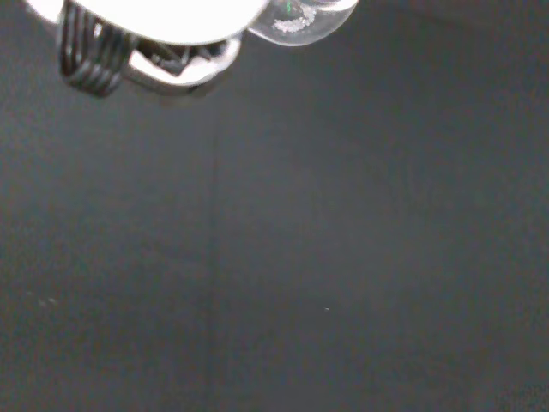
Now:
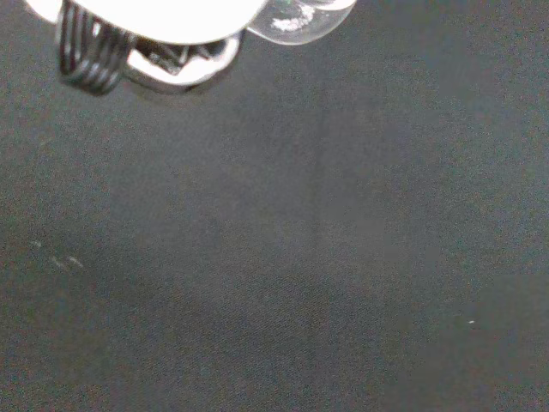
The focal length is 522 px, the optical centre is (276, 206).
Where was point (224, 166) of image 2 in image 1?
[147, 231]
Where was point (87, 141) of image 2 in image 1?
[57, 228]
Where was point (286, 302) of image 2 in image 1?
[191, 312]
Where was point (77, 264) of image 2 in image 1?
[55, 303]
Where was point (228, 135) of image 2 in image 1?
[149, 211]
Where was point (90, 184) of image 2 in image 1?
[61, 254]
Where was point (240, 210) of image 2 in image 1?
[158, 258]
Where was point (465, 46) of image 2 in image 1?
[326, 122]
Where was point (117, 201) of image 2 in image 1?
[78, 262]
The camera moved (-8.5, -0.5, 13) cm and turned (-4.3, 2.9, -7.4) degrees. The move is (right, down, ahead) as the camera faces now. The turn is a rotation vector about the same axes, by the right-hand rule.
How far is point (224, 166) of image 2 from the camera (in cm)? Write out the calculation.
In image 1: (147, 231)
Lens distortion: small
Corrected for the turn = (147, 231) rotated by (4.3, -2.9, 7.4) degrees = (119, 173)
Parallax in x = 119 − 224 = -105 px
Pixels from centre = 119 − 276 = -157 px
Depth = (focal length × move right − pixels from centre × move ahead) / parallax = (522 × (-8.5) − (-157) × 13) / (-105) = (-4437 − (-2041)) / (-105) = -2396 / (-105) = 22.8 cm
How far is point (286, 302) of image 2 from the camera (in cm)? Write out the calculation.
In image 1: (191, 312)
Lens distortion: small
Corrected for the turn = (191, 312) rotated by (4.3, -2.9, 7.4) degrees = (154, 259)
Parallax in x = 154 − 286 = -132 px
Pixels from centre = 154 − 276 = -122 px
Depth = (focal length × move right − pixels from centre × move ahead) / parallax = (522 × (-8.5) − (-122) × 13) / (-132) = (-4437 − (-1586)) / (-132) = -2851 / (-132) = 21.6 cm
